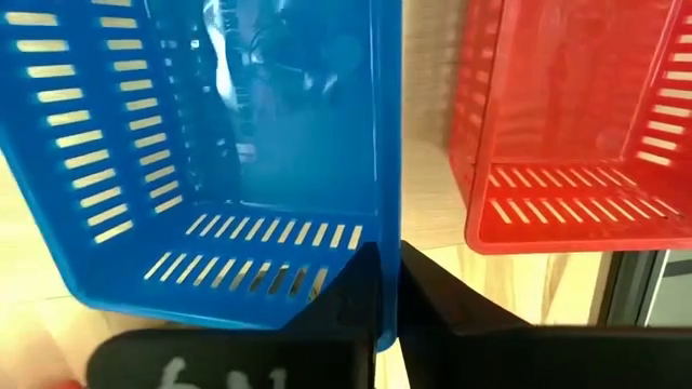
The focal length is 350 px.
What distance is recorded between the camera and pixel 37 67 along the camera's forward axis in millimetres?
112

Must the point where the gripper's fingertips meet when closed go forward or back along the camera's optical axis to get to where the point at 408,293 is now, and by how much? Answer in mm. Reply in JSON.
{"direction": "back", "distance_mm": 31}

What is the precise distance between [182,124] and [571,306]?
30.1 cm

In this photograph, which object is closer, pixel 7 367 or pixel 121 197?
pixel 121 197

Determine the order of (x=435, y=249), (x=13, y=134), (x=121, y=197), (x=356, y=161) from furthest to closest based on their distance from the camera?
(x=435, y=249)
(x=356, y=161)
(x=121, y=197)
(x=13, y=134)

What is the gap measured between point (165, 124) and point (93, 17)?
50mm

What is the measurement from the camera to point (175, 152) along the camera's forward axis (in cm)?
17.3

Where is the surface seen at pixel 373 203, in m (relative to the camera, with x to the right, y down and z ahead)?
(0.013, 0.004, 0.179)

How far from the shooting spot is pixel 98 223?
13.5cm

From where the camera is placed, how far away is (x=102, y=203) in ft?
0.45

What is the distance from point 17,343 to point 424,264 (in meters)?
0.31

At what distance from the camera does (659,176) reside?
0.17 metres

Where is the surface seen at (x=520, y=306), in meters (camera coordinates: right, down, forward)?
(0.132, 0.085, 0.268)

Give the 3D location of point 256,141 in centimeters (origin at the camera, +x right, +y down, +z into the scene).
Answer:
(-4.6, -2.7, 17.5)

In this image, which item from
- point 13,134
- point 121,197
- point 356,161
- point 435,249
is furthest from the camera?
point 435,249

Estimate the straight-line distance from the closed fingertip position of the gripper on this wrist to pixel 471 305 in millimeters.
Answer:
46

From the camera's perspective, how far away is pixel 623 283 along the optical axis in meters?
0.26

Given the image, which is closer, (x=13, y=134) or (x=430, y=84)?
(x=13, y=134)

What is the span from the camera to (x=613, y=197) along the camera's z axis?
16.6cm

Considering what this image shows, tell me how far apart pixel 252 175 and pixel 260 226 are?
0.03 meters

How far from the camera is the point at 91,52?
12.9 cm

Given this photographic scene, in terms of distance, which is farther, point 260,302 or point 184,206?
point 184,206

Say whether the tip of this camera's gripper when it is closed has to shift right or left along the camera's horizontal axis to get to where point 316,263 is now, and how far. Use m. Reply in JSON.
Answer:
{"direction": "left", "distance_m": 0.024}

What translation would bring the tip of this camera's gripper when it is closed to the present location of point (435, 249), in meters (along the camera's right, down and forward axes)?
(0.047, 0.017, 0.124)

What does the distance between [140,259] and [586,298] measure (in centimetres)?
30.4

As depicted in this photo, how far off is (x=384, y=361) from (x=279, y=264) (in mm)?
181

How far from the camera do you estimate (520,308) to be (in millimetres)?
269
